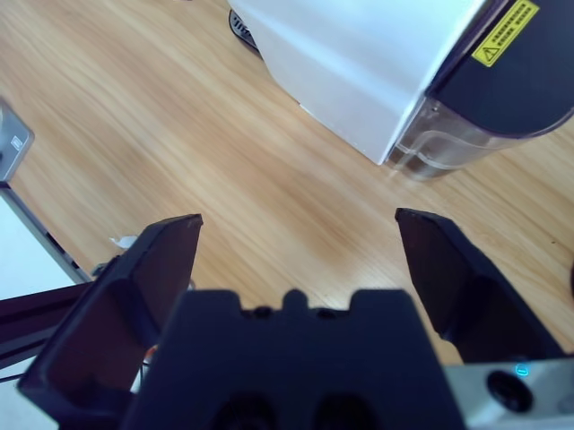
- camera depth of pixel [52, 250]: 42 centimeters.
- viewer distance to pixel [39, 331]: 22 centimeters.
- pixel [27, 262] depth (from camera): 42 centimeters.
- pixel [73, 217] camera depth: 39 centimeters.
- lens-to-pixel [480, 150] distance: 17 centimeters.
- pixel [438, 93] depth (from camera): 15 centimeters.
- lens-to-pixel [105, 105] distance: 39 centimeters.
